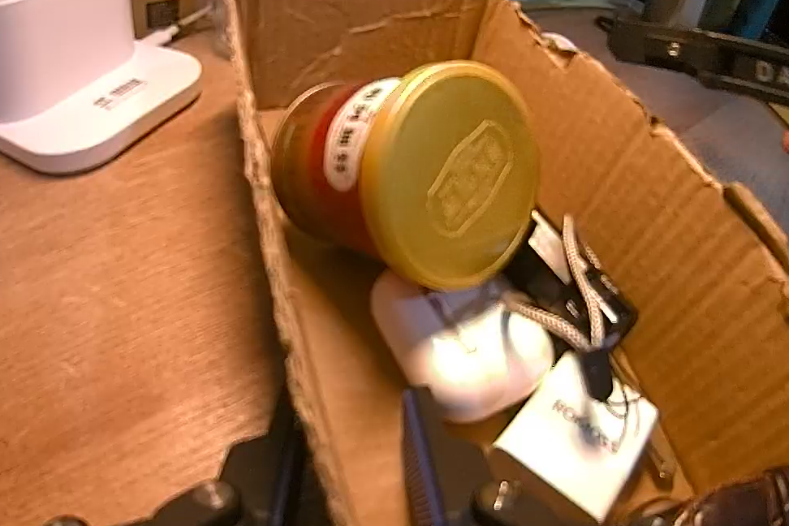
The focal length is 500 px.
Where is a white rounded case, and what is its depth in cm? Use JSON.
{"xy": [467, 355], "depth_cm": 12.4}
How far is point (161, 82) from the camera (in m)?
0.210
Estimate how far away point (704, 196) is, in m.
0.121
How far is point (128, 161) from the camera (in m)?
0.188
